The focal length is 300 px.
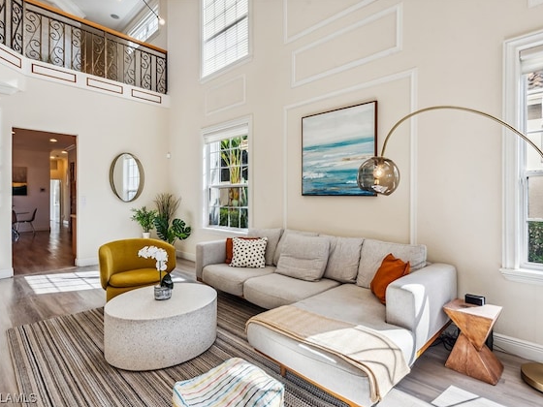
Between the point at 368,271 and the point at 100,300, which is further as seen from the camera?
the point at 100,300

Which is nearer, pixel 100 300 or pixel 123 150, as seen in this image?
pixel 100 300

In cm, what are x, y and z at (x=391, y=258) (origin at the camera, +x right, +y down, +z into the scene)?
(103, 47, 256)

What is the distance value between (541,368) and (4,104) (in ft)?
23.2

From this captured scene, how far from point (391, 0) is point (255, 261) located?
10.4ft

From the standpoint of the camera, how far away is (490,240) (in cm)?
248

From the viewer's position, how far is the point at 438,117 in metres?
2.74

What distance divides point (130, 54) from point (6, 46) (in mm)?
2607

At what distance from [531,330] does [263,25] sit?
4696 millimetres

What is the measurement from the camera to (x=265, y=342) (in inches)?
79.0

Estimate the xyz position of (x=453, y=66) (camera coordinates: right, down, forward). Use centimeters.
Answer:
(163, -123, 265)

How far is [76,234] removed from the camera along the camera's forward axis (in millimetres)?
5635

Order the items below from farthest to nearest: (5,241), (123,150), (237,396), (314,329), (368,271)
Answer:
(123,150) > (5,241) > (368,271) > (314,329) > (237,396)

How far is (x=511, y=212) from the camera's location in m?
2.36

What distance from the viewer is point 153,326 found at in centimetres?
220

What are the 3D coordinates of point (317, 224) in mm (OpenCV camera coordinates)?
(583, 262, 3764)

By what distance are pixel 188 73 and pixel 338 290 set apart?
519 centimetres

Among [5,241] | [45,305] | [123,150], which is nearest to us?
[45,305]

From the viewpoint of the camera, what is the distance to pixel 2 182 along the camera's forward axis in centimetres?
478

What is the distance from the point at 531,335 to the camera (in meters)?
2.27

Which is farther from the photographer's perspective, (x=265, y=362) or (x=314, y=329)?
(x=265, y=362)

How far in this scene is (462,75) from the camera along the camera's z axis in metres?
2.60

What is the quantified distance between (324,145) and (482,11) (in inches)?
73.2
